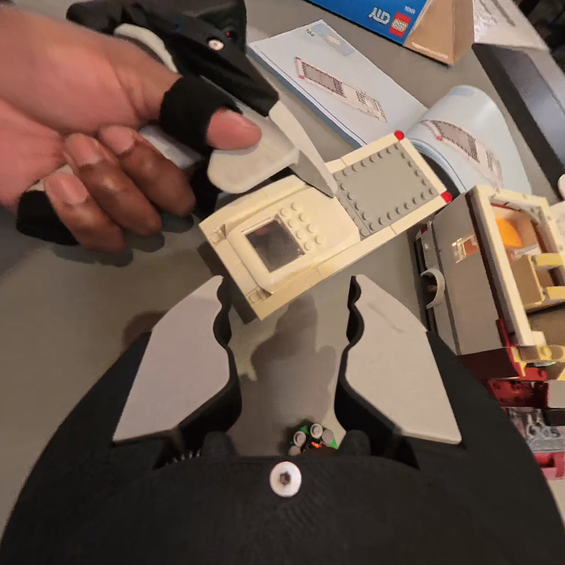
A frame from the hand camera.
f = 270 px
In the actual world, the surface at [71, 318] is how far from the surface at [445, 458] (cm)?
19.3 centimetres
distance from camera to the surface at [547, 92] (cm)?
41.4 centimetres
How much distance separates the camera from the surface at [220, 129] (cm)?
13.0 centimetres
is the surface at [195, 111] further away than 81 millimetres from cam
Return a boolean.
true
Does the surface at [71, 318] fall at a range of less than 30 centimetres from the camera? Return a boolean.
true
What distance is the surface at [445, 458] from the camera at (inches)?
2.1 inches
